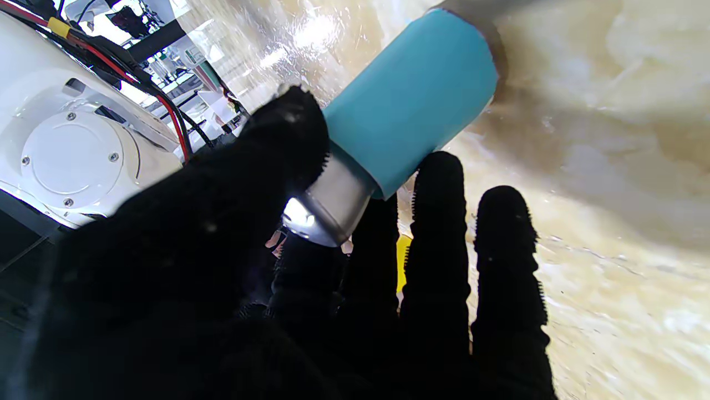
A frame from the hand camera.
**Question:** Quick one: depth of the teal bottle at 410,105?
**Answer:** 10 cm

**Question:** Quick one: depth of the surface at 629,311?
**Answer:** 14 cm

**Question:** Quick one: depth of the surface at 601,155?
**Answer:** 10 cm

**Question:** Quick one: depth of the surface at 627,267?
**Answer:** 13 cm

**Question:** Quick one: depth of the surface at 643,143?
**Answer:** 9 cm

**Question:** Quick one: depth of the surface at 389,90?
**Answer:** 10 cm

